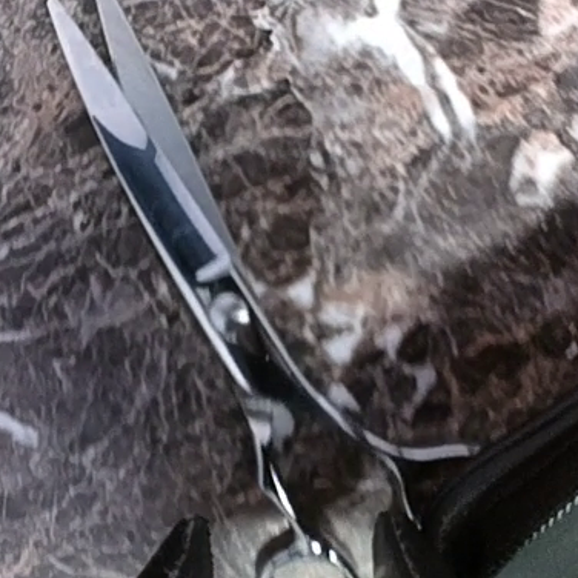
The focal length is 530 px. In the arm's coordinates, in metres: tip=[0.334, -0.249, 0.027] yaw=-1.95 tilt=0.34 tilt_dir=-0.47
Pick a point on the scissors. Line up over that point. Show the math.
Scissors: pixel (143, 139)
Going straight down, the gripper lands at: (292, 504)
Error right in the image ≈ -0.028 m
Error up in the image ≈ 0.077 m
Image right, in the arm's axes = (cos(yaw), sin(yaw)) = (cos(-1.95), sin(-1.95)) = (-0.370, -0.929)
Image up, in the arm's axes = (-sin(yaw), cos(yaw)) = (0.929, -0.370)
Move = error right · image right + error up · image up = -0.028 · (-0.370, -0.929) + 0.077 · (0.929, -0.370) = (0.082, -0.002) m
Goal = tip + move = (0.334, -0.249) + (0.082, -0.002) = (0.416, -0.251) m
Length of the move = √(0.082² + (-0.002)²) = 0.082 m
Lined up to begin with (within 0.02 m)? 0.082 ≥ 0.02, so no
